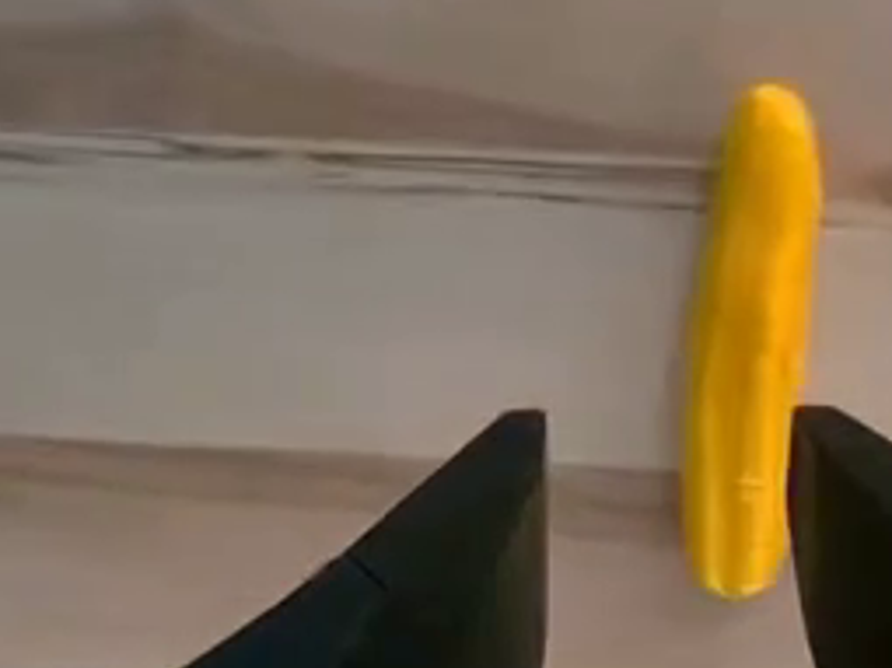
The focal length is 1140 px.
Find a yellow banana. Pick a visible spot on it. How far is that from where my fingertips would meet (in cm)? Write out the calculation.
Where the fingertips would meet: at (687, 456), depth: about 10.9 cm
Yellow banana: at (750, 299), depth: about 13.1 cm
Forward = object depth - fingertip depth = 13.1 - 10.9 = 2.2 cm
Right of the fingertips: about 0.9 cm
Down from the fingertips: about -1.4 cm
Distance = sqrt(forward^2 + right^2 + down^2) = sqrt(2.2^2 + 0.9^2 + (-1.4)^2) = 2.8 cm
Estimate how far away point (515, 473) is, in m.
0.089
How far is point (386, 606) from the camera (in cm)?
6.7
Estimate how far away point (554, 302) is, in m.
0.141
